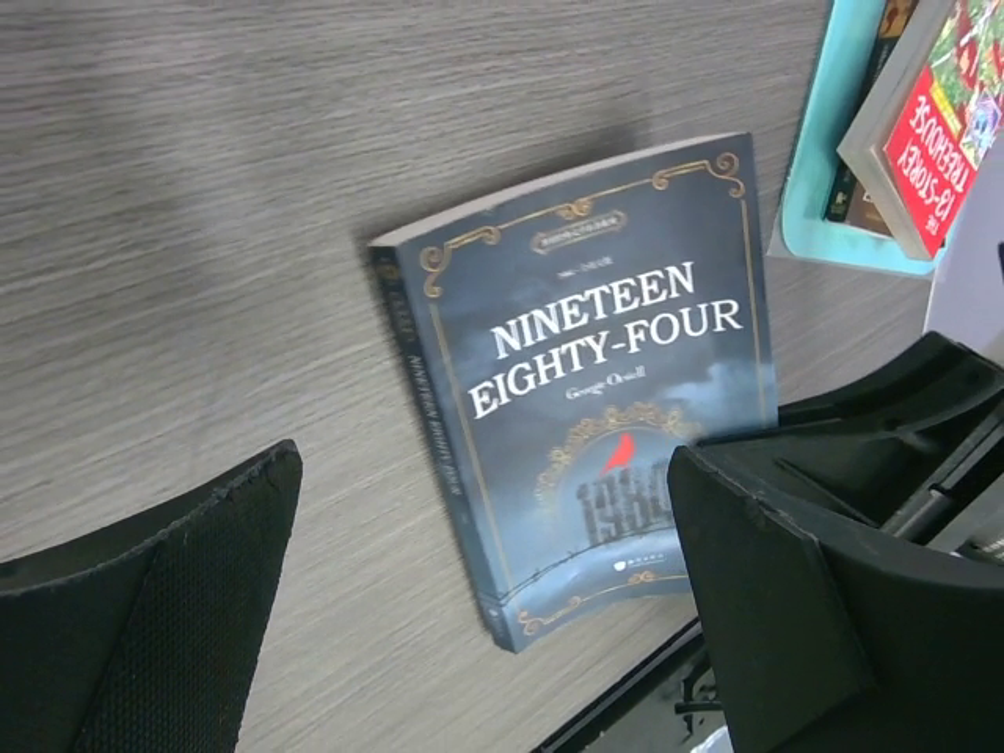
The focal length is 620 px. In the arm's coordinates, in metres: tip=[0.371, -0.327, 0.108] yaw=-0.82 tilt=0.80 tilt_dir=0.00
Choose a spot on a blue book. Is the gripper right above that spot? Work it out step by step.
Blue book: at (576, 312)
Where the gripper would land: (343, 363)
Error right in the picture ≈ 0.082 m
Error up in the picture ≈ 0.014 m
Picture right, in the arm's axes = (cos(yaw), sin(yaw)) = (cos(-0.82), sin(-0.82)) = (0.682, -0.731)
Picture up, in the arm's axes = (-sin(yaw), cos(yaw)) = (0.731, 0.682)
Move = error right × picture right + error up × picture up = 0.082 × (0.682, -0.731) + 0.014 × (0.731, 0.682) = (0.066, -0.050) m
Target = tip + move = (0.371, -0.327) + (0.066, -0.050) = (0.437, -0.377) m
Length of the move = √(0.066² + (-0.050)²) = 0.083 m
Lined up (within 0.02 m)? 0.083 ≥ 0.02, so no
